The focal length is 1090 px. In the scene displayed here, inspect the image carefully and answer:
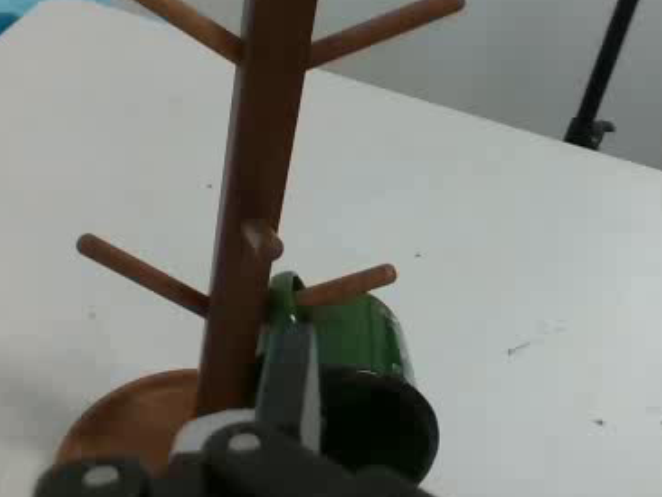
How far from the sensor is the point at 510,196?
0.810 metres

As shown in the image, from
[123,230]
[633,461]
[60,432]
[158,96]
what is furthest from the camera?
[158,96]

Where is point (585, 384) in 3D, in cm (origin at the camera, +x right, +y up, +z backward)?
(15.7, -8.4, -67.4)

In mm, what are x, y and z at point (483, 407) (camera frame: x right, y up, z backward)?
(90, -94, -643)

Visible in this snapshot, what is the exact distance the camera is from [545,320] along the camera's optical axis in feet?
2.337

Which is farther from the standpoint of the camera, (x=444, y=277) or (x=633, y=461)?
(x=444, y=277)

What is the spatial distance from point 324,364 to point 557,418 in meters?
0.233

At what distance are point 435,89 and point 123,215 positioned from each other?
64.6 centimetres

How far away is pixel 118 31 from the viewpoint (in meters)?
0.874

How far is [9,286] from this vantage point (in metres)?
0.645

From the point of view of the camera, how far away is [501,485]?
0.603m

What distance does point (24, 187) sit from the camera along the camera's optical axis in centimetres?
71.2

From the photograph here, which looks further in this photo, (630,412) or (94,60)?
(94,60)

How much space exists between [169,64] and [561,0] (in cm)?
51.0

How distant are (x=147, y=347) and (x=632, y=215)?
1.288ft

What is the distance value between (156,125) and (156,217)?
10.2cm

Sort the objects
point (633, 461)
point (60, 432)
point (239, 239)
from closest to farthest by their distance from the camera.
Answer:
point (239, 239) < point (60, 432) < point (633, 461)

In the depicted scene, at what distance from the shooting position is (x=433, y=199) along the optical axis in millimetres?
788

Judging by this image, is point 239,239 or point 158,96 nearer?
point 239,239

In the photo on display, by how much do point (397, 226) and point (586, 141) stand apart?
0.341m

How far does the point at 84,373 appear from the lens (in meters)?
0.606

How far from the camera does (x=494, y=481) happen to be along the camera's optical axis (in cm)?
60.3

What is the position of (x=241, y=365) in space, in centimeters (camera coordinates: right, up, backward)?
(-3.8, -5.1, -47.4)
